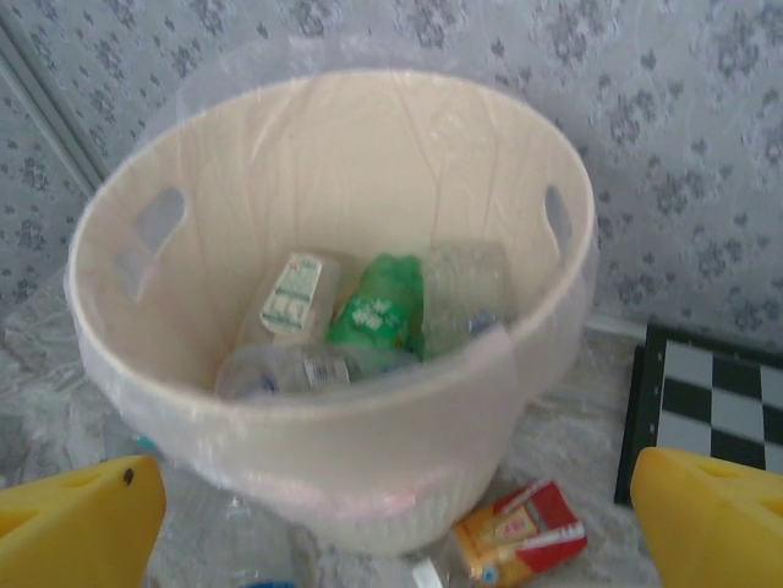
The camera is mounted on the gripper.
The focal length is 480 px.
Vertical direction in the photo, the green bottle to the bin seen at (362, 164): up.
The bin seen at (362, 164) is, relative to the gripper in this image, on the left.
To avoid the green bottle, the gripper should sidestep right.
